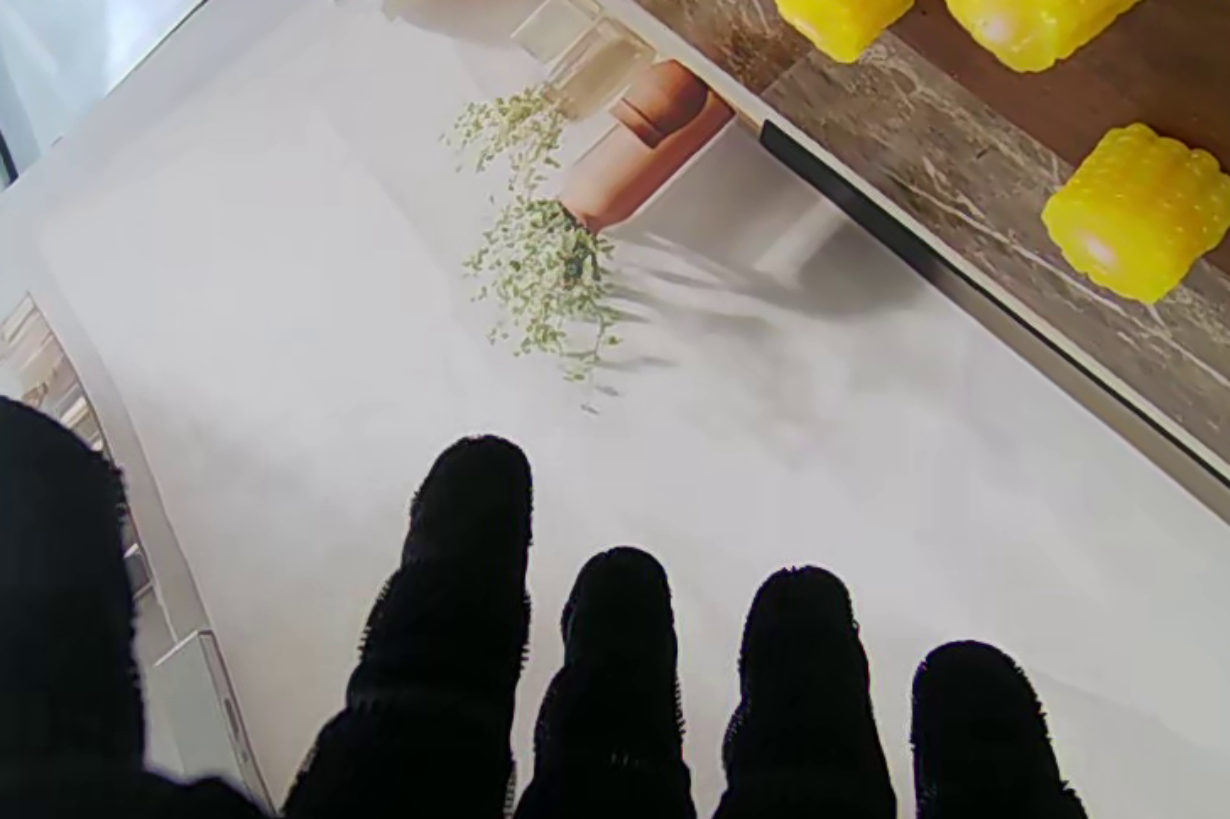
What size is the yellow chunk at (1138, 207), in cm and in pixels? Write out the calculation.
True size: about 4.3 cm
Edge pixels: (1085, 160), (1196, 259)
Size in pixels = sqrt((1196 - 1085)^2 + (259 - 160)^2) = 149 px
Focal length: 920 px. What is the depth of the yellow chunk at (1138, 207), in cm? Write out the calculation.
Depth = focal length * true size / size in pixels = 920 * 4.3 / 149 = 26.6 cm
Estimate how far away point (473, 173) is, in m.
0.874
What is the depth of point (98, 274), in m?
1.107
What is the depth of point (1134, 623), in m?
0.543
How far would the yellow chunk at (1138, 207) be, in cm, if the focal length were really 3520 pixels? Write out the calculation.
Depth = focal length * true size / size in pixels = 3520 * 4.3 / 149 = 101.6 cm
